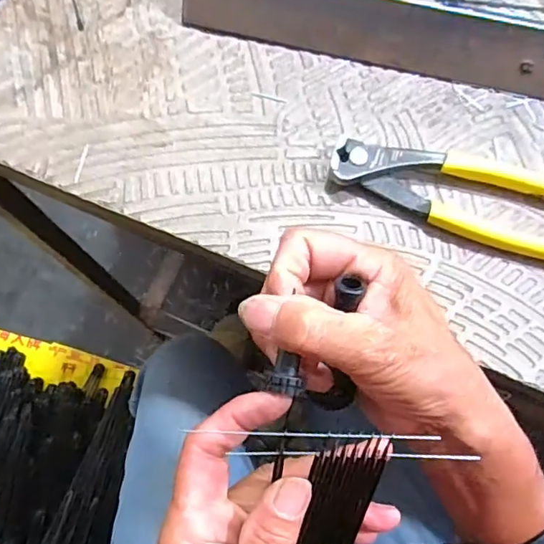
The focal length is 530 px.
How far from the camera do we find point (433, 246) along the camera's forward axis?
1.001 ft

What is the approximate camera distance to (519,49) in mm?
330

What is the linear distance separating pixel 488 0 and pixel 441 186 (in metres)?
0.138

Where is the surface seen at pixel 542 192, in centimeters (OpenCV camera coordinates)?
(15.5, -4.4, 30.4)

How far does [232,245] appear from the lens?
1.021 feet

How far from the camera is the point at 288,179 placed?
32.5 centimetres

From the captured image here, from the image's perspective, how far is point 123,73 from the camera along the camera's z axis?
35.8 cm

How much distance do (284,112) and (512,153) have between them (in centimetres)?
14.0

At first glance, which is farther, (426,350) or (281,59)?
(281,59)

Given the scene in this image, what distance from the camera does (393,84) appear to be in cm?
34.6

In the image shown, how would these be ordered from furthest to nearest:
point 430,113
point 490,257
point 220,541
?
point 430,113
point 490,257
point 220,541

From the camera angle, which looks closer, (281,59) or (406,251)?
(406,251)

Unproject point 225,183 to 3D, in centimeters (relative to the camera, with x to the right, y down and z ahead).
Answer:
(-2.6, -4.9, 32.5)

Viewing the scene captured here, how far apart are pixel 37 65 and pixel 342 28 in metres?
0.190

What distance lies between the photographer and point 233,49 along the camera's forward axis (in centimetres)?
36.0

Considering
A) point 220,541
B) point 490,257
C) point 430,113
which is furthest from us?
point 430,113

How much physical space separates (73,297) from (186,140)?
0.892 metres

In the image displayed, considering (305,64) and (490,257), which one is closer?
(490,257)

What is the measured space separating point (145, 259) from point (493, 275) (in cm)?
96.7

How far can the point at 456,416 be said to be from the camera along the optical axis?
21.1cm

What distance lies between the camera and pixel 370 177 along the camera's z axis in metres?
0.310

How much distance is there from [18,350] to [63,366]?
0.114 m

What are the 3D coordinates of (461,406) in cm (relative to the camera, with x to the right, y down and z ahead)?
(8.0, 5.7, 21.1)
